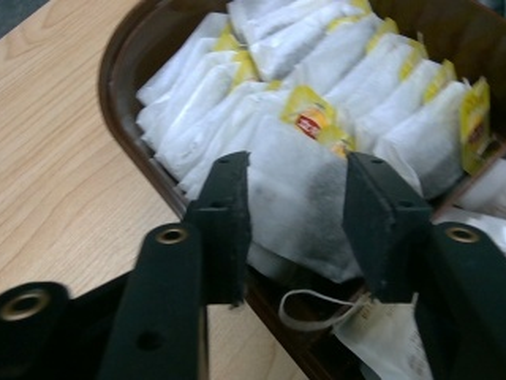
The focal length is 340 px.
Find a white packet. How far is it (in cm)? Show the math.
Position in the image: (320, 70)
Edges: (321, 43), (349, 69)
Size in pixels = √((349 − 321)² + (69 − 43)²) = 38 px
True size ≈ 1.6 cm
Distance from the camera = focal length × true size / size in pixels = 340 × 1.6 / 38 = 14.3 cm
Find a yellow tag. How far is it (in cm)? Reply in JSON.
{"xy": [473, 111], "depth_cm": 13.5}
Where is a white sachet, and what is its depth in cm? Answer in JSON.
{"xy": [280, 51], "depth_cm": 15.0}
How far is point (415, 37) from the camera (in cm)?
15.2
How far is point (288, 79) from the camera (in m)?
0.139
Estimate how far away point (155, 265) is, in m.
0.065
